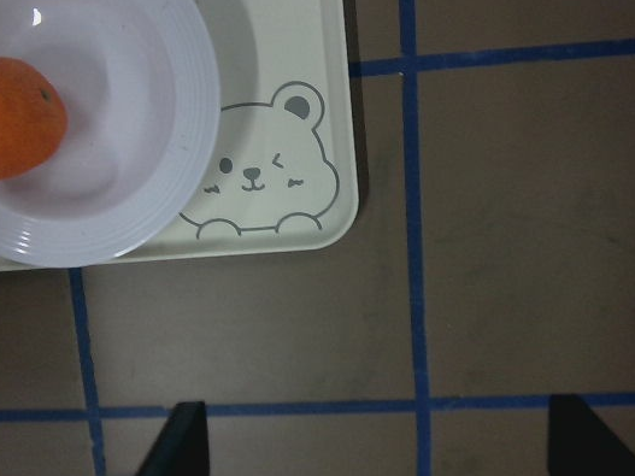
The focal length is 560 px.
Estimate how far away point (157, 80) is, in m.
0.368
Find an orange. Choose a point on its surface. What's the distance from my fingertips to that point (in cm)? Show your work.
Where the fingertips would meet: at (373, 410), depth ≈ 16.0 cm
Orange: at (5, 115), depth ≈ 32.1 cm
Forward = object depth − fingertip depth = 32.1 − 16.0 = 16.1 cm
Right of the fingertips ≈ -19.9 cm
Down from the fingertips ≈ -11.1 cm
Straight-line distance = √(forward² + right² + down²) = √(16.1² + (-19.9)² + (-11.1)²) = 27.9 cm
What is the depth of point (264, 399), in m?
0.403
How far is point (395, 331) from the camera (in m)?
0.389
